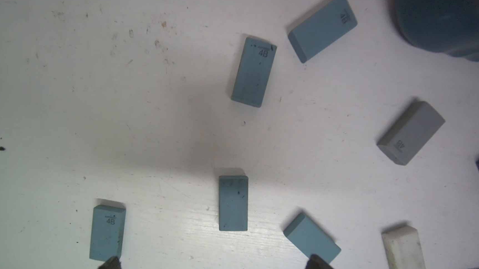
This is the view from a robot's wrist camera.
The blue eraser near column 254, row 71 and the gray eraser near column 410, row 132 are 0.134 metres apart.
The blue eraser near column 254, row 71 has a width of 0.024 metres.
